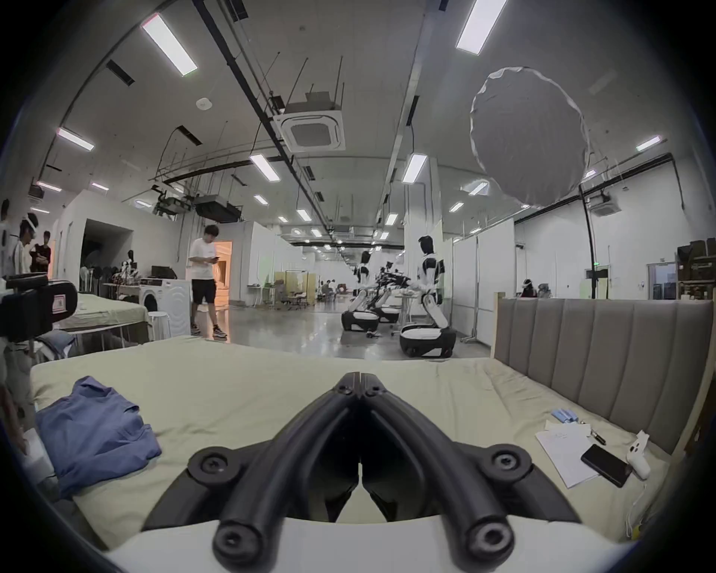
How much deeper does the point at (445, 198) sit in the image than the point at (338, 132)? Approximately 5.14 m.
How much deeper does the point at (461, 114) sit in the image than the point at (421, 287)? Approximately 1.29 m.
How much deeper does the point at (430, 194) sit in the image than the point at (223, 131)? Approximately 2.03 m.
What is the true 3D distance from the point at (338, 132) to the point at (421, 287)? Best guess: 2.72 m.
How far away from the viewer does the point at (283, 116) sit? Its depth is about 2.33 m.
Distance between the point at (445, 198) and the point at (430, 194) please Best guess: 2.36 m.
